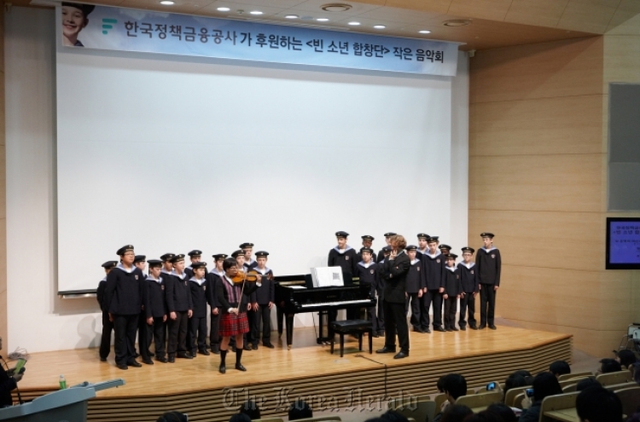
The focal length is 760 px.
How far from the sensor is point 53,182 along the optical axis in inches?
375

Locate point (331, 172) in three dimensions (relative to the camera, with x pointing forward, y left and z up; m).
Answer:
(11.15, -0.17, 0.56)

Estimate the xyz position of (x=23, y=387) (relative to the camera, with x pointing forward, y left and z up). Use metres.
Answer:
(7.53, 2.94, -1.75)

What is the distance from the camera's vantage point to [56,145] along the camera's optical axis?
9.45 metres

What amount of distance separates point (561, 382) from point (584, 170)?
560 centimetres

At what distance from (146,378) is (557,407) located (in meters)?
4.56

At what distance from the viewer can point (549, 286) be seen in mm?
11430

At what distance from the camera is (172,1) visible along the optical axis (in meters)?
9.15

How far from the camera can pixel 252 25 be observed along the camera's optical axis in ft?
33.7

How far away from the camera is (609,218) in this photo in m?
10.9

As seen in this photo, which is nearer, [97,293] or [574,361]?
[97,293]

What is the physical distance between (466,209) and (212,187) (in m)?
4.40

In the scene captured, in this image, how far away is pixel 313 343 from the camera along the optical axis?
984 centimetres

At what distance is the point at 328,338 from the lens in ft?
32.2

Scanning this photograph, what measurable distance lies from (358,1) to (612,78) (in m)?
4.14

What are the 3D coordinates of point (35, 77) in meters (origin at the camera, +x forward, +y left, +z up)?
(9.39, 3.52, 1.66)

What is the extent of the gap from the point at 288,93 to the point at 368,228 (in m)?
2.34

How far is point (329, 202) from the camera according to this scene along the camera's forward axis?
11148 mm

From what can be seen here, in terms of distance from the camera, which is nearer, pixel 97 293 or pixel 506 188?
pixel 97 293

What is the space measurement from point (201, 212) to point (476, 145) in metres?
4.75

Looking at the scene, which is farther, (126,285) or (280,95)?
(280,95)
